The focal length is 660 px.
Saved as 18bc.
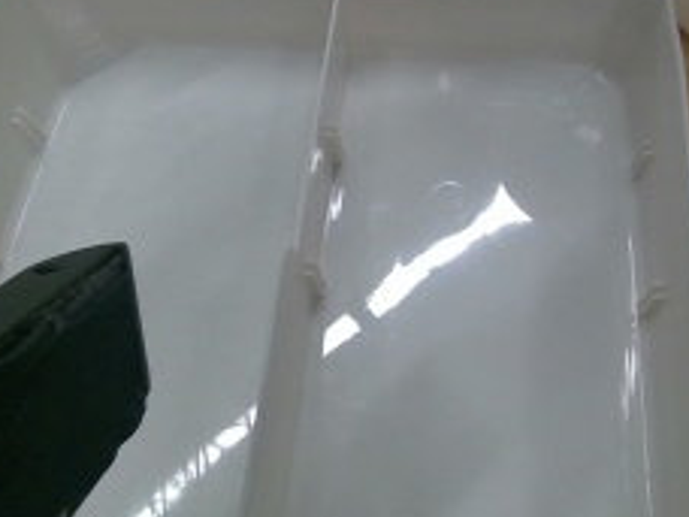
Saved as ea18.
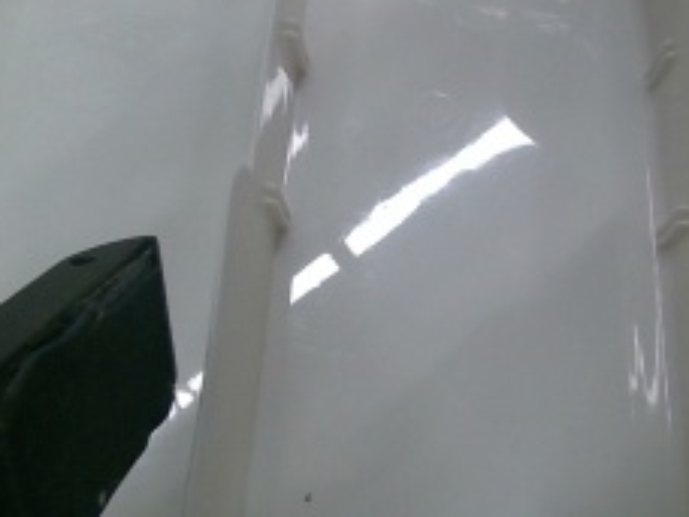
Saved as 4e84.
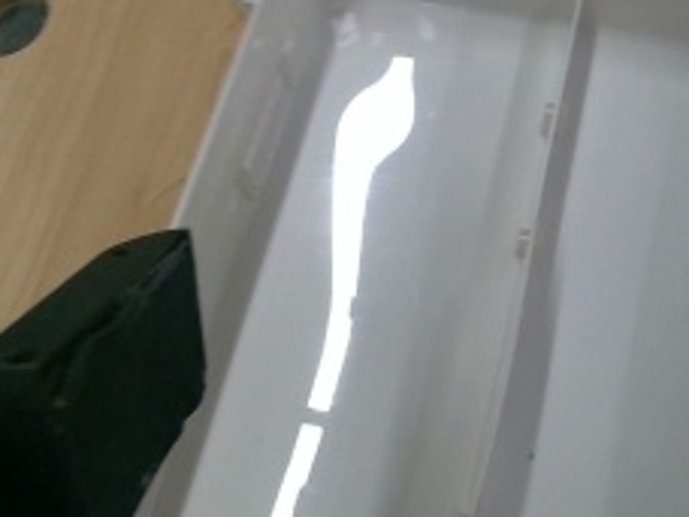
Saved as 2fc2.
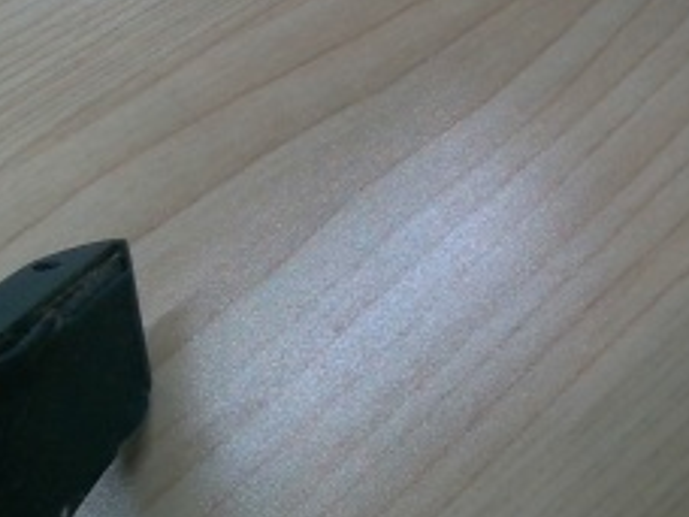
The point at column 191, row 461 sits 95 mm from the camera.
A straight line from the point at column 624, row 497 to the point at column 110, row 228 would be 89 mm long.
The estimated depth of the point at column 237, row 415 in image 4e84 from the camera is 265 mm.
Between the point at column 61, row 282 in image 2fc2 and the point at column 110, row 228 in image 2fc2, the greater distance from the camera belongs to the point at column 110, row 228 in image 2fc2.
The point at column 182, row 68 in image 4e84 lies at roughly 355 mm from the camera.
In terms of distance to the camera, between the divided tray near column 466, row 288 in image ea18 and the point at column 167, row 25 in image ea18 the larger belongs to the point at column 167, row 25 in image ea18.
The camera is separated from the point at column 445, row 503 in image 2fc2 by 89 mm.
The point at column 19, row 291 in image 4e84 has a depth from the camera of 331 mm.
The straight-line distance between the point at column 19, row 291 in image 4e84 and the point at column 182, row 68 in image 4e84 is 137 mm.
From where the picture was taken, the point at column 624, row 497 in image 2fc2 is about 86 mm away.
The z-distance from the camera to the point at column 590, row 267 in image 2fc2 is 100 mm.
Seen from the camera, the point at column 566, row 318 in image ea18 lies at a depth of 122 mm.
